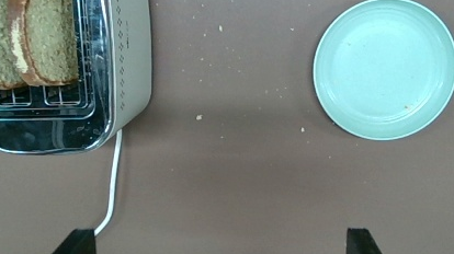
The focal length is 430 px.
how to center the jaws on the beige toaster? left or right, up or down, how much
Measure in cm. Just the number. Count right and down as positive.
-13.0, -8.8
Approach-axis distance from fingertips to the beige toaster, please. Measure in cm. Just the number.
31.9
